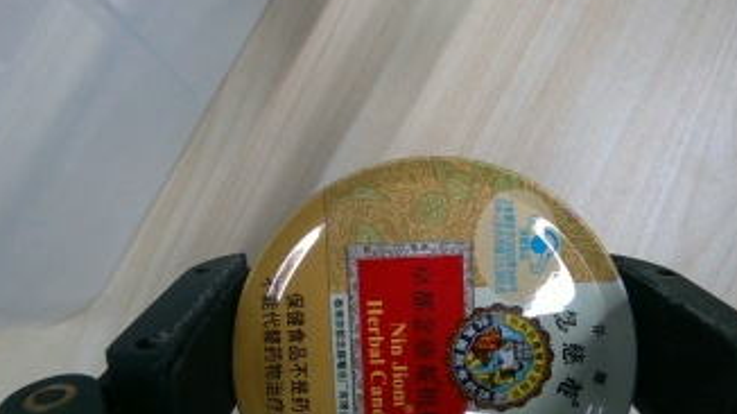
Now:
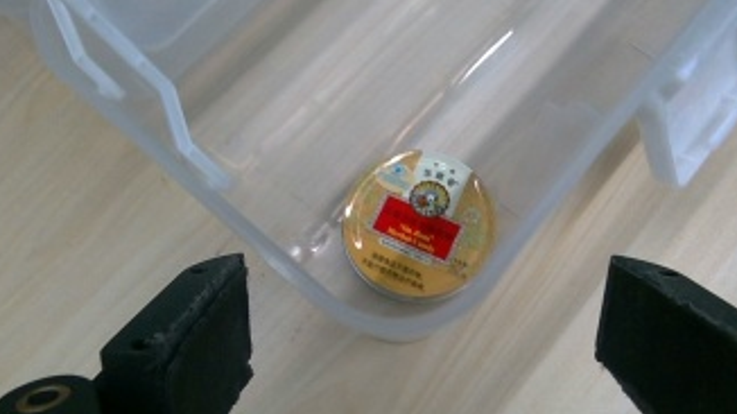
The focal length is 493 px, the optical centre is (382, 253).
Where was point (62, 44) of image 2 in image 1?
out of view
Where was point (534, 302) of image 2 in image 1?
[232, 224]
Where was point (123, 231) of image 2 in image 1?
out of view
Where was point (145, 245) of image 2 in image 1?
out of view
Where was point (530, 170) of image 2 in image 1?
[204, 28]
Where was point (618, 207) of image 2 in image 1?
[338, 58]
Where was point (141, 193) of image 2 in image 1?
out of view
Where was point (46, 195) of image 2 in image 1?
out of view
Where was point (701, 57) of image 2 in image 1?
out of view
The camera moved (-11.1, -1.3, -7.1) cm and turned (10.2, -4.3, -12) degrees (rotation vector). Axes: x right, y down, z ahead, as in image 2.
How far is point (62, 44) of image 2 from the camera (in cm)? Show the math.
Same point in image 1: out of view, so can't triangulate
Depth: about 28.6 cm
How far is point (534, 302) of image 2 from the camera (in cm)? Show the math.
Same point in image 1: (232, 224)
Lens distortion: small
Without the rotation = (232, 224) rotated by (-10.2, 4.3, 12) degrees = (271, 285)
Parallax in x = 271 - 534 = -263 px
Pixels from centre = 271 - 382 = -111 px
Depth = (focal length * move right - pixels from centre * move ahead) / parallax = (493 * (-11.1) - (-111) * (-7.1)) / (-263) = (-5472.3 - 788.1) / (-263) = -6260.4 / (-263) = 23.8 cm
